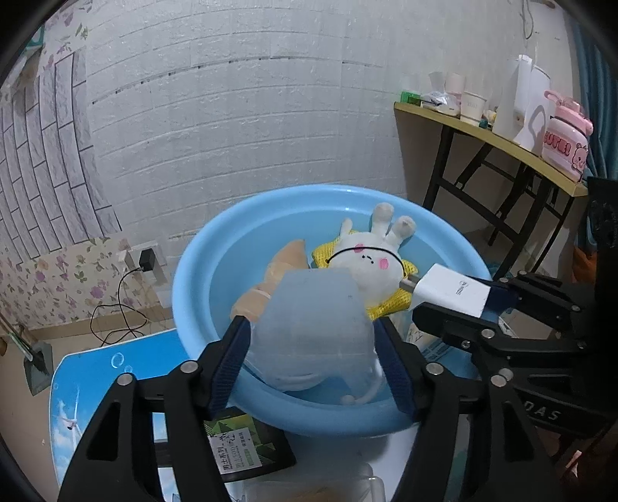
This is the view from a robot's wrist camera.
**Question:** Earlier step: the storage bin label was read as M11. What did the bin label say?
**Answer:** M11

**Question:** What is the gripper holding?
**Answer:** a translucent, pale plastic object

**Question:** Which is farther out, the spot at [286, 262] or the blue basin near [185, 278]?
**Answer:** From the camera's viewpoint, the farther of the spot at [286, 262] and the blue basin near [185, 278] is the spot at [286, 262].

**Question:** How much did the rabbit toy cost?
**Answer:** I can't tell its price from the photo.

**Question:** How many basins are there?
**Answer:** There is one basin.

